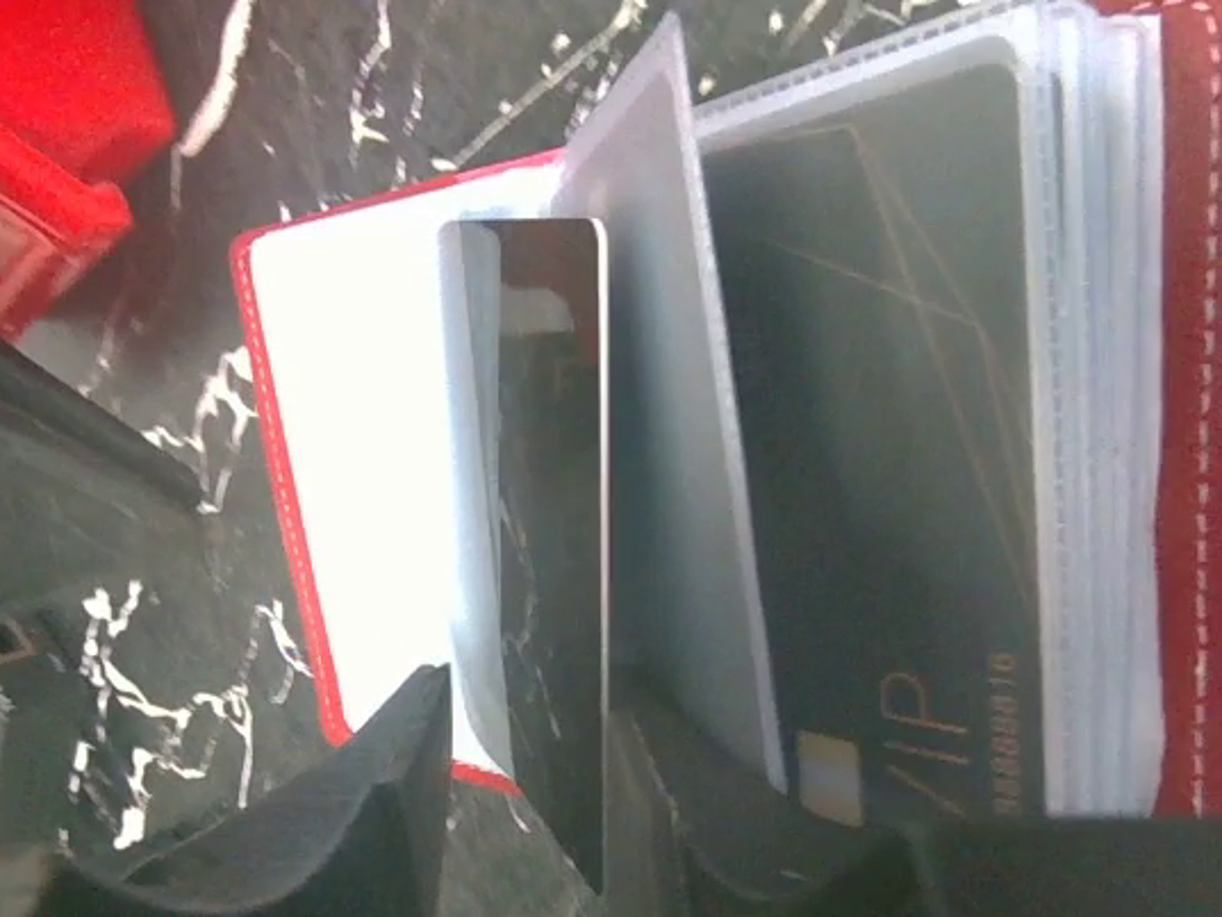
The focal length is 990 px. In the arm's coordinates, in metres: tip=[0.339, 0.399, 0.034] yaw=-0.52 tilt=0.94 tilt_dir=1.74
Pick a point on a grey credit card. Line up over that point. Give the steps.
Grey credit card: at (865, 203)
Where the gripper would land: (524, 682)
Error right in the picture ≈ 0.053 m
Error up in the picture ≈ 0.063 m
Picture right, in the arm's axes = (cos(yaw), sin(yaw)) = (cos(-0.52), sin(-0.52)) = (0.868, -0.497)
Picture up, in the arm's axes = (-sin(yaw), cos(yaw)) = (0.497, 0.868)
Move = error right × picture right + error up × picture up = 0.053 × (0.868, -0.497) + 0.063 × (0.497, 0.868) = (0.077, 0.028) m
New position = tip + move = (0.339, 0.399) + (0.077, 0.028) = (0.416, 0.427) m
Length of the move = √(0.077² + 0.028²) = 0.082 m
Lined up already (within 0.02 m)? 0.082 ≥ 0.02, so no
